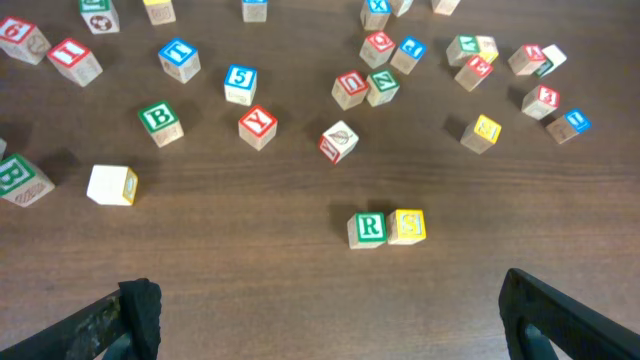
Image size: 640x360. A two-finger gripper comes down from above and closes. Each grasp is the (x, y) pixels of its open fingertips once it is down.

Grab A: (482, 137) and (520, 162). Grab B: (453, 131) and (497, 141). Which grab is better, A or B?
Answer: B

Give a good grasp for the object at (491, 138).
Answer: [[458, 127], [493, 148]]

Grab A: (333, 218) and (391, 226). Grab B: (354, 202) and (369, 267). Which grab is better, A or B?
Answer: B

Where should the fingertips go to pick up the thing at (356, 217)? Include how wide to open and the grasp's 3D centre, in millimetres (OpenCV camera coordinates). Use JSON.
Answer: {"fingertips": [[364, 211], [364, 256]], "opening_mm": 49, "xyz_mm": [47, 56, 344]}

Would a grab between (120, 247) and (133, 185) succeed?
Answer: No

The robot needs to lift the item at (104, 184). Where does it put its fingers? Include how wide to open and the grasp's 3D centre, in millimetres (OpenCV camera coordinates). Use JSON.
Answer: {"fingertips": [[91, 161], [145, 220]], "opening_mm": 84, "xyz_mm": [-197, 9, 314]}

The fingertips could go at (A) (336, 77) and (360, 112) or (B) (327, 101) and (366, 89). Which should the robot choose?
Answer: A

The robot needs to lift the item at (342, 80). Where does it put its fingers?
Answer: [[345, 70], [350, 121]]

